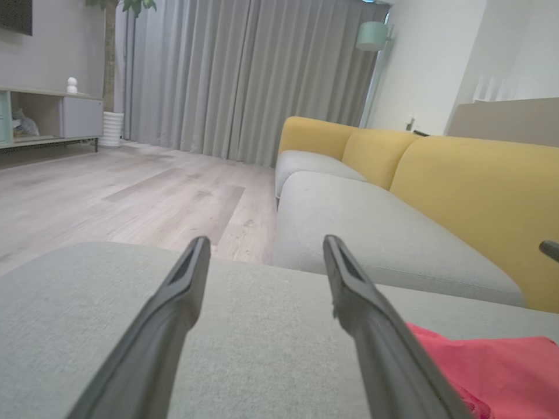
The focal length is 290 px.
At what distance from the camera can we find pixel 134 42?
10.774 feet

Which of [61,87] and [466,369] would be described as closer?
[466,369]

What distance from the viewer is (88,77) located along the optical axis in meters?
2.728

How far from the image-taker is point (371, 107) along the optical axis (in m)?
3.266

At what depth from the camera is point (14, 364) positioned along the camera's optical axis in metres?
0.198

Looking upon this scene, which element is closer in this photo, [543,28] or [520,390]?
[520,390]

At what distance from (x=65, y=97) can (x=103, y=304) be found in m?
2.444

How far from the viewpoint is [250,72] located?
3421 millimetres

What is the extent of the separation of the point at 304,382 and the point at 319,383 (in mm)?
14

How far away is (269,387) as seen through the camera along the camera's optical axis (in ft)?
0.730

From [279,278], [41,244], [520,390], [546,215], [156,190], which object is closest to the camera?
[520,390]

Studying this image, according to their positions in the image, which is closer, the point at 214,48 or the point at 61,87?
the point at 61,87

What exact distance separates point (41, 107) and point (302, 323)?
2664mm

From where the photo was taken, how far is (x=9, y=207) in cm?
120.6

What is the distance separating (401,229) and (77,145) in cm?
311.1

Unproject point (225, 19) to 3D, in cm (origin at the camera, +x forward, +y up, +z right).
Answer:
(325.7, 217.0, -61.5)

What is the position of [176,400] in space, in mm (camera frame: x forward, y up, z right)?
(194, -139, -75)

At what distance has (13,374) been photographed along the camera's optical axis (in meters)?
0.190

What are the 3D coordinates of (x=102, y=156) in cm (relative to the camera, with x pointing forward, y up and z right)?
(250.8, 48.9, -161.1)

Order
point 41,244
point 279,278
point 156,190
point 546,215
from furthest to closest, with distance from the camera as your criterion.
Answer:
1. point 156,190
2. point 41,244
3. point 546,215
4. point 279,278

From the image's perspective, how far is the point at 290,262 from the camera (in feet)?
2.195

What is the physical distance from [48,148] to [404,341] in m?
3.153

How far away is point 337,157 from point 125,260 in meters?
2.602
